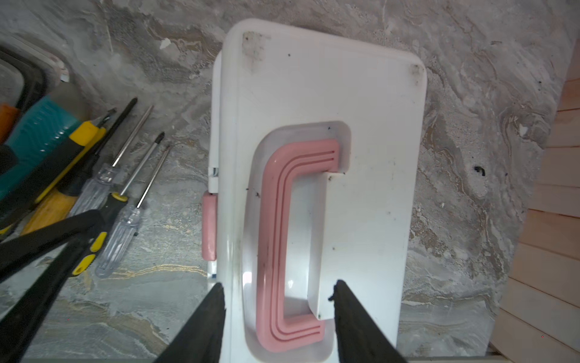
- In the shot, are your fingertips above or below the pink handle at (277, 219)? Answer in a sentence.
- The fingertips appear below the pink handle at (277, 219) in the shot.
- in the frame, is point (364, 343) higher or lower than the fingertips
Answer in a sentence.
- Point (364, 343) is lower in the frame.
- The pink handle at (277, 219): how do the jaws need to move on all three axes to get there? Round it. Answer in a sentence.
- Shift 0 centimeters to the right, 1 centimeter up and 4 centimeters forward.
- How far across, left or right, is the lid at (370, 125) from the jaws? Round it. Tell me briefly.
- Roughly 6 centimeters to the right for the lid at (370, 125).
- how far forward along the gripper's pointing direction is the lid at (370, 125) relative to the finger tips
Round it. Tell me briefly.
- 7 centimeters from the fingertips.
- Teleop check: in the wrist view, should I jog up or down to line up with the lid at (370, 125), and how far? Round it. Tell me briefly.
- You need 6 centimeters up.
